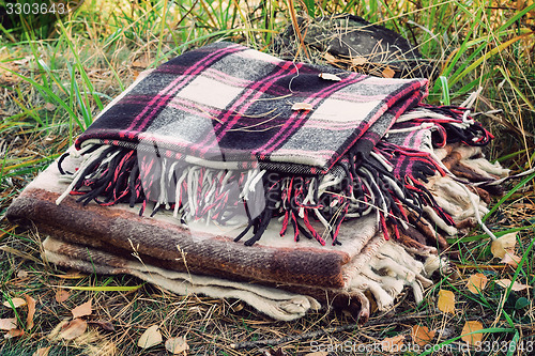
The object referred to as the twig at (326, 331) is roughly 21 cm long.
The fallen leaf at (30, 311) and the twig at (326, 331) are 33 cm apart.
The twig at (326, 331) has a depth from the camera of 83 cm.
